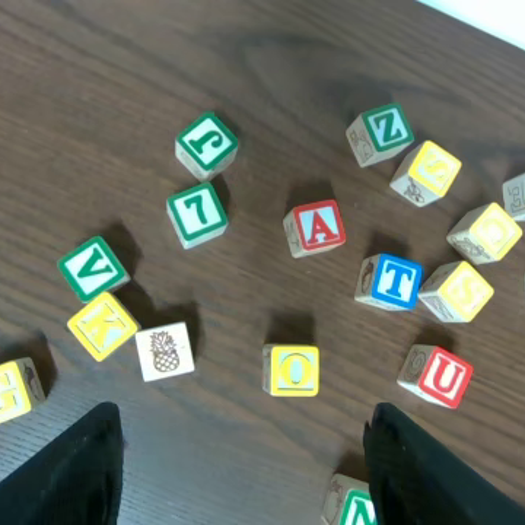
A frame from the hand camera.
Q: To make the centring error on the yellow cube at pixel (x=486, y=234) worse, should the camera be rotated left or right?
a. left b. right
A: a
Q: Would light from a torch held at the yellow cube at pixel (x=486, y=234) have to travel left or right across the picture to reach the yellow-faced cube at pixel (x=102, y=325)?
a. left b. right
A: a
Q: To approach the yellow-faced cube at pixel (x=102, y=325) from its side facing toward the gripper, should you come in from the left or right, in the camera's view?
a. right b. left
A: a
Q: To grab the pineapple-picture cube at pixel (x=165, y=349), should the operator jog the gripper to the left or right, as seen in the camera image?
a. right b. left
A: b
Q: After rotating the image 180 degrees, would the pineapple-picture cube at pixel (x=165, y=349) be shown higher than the yellow cube at pixel (x=486, y=234)?
a. no b. yes
A: b
